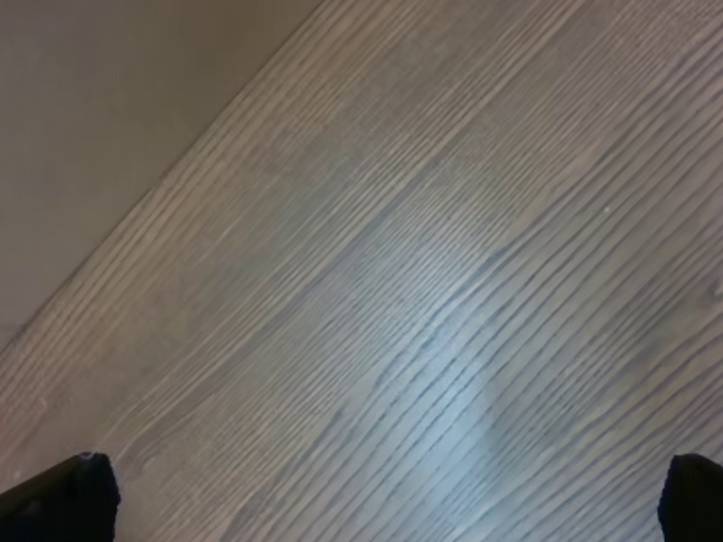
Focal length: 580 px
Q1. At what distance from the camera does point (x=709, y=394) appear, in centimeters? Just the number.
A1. 36.6

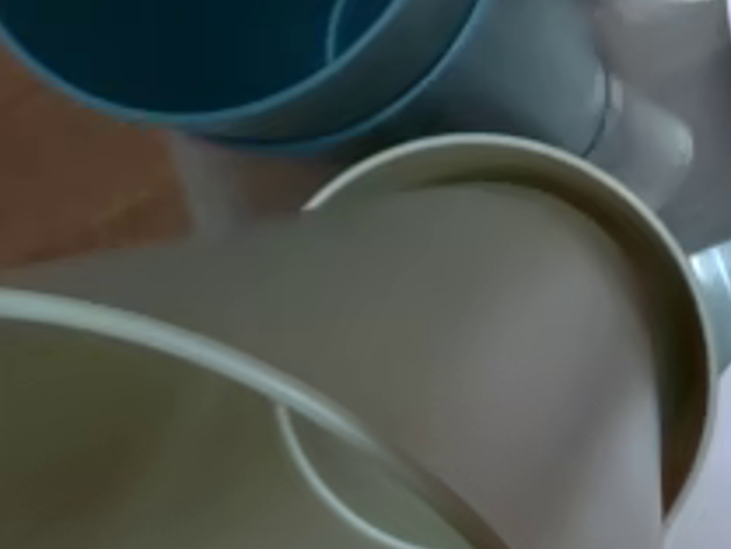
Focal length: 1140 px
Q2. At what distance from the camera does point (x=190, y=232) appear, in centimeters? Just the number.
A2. 43.3

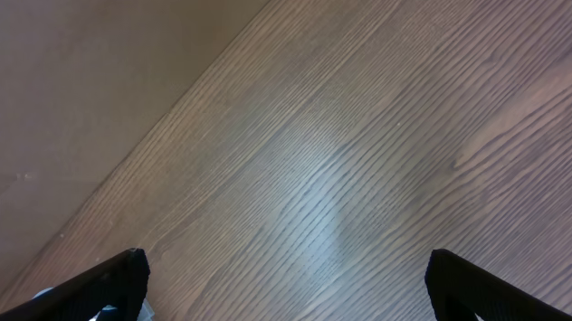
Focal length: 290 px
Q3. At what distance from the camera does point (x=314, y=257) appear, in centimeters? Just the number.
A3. 41.2

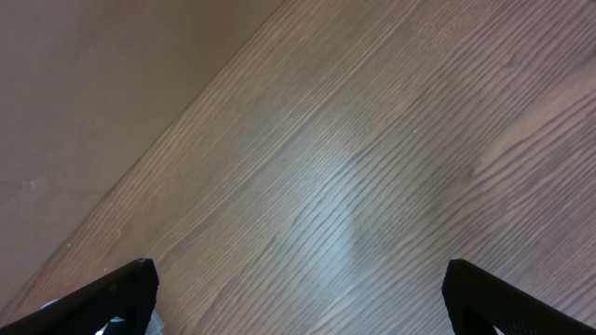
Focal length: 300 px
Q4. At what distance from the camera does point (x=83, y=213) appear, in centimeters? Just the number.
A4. 51.3

